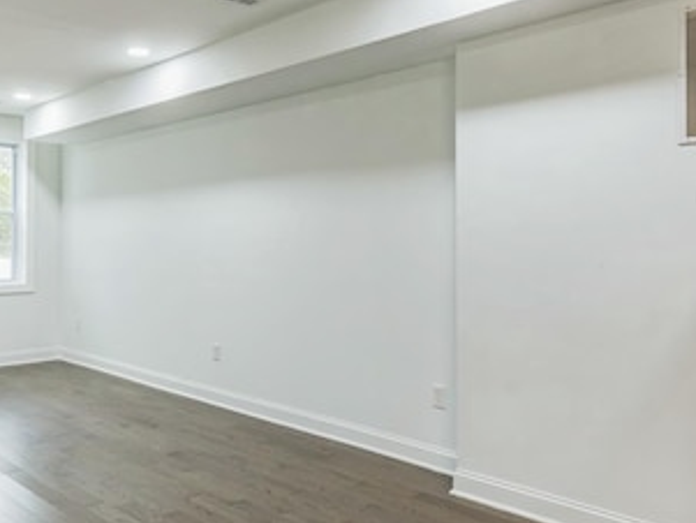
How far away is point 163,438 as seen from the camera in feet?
15.3

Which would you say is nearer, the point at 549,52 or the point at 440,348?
the point at 549,52

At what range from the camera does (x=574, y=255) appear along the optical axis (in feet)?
11.2

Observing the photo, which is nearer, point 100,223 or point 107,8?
point 107,8

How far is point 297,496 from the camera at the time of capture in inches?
146

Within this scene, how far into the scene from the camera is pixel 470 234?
3.77 metres

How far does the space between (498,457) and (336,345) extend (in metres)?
1.45

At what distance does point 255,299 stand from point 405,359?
4.76 ft

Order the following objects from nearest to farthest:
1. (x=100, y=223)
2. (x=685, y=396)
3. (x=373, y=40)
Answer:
1. (x=685, y=396)
2. (x=373, y=40)
3. (x=100, y=223)

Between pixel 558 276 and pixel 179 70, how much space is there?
310cm

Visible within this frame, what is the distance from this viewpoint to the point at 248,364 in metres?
5.37

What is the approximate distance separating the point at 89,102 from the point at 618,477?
5.04 metres

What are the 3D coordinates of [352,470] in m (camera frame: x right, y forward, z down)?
(0.01, 4.15, 1.24)

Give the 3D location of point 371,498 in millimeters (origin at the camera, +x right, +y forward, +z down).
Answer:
(102, 3717, 1249)

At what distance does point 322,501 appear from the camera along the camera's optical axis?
3.65 meters

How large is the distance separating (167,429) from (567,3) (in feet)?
12.1

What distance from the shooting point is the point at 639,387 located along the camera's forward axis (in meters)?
3.23

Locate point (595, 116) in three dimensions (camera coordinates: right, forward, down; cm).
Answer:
(112, 332, -67)

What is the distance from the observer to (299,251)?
4.99 meters

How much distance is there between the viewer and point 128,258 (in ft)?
21.5

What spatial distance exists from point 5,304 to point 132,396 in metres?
2.37

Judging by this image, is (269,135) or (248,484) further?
(269,135)

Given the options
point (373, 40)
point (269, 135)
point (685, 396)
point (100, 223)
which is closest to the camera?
point (685, 396)
